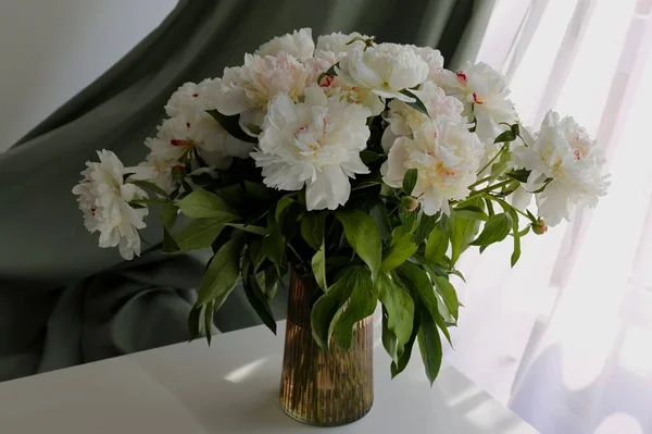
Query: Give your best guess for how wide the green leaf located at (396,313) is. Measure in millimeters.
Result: About 34 millimeters.
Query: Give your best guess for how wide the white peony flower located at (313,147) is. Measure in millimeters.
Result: About 127 millimeters.
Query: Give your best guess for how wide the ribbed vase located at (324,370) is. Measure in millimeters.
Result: About 120 millimeters.
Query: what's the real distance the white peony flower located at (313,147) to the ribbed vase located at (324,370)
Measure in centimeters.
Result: I get 34.7 centimeters.
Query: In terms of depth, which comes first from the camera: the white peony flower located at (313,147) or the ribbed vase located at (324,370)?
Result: The white peony flower is closest.
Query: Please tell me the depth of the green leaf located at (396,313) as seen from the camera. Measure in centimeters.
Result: 124.9 centimeters, roughly.
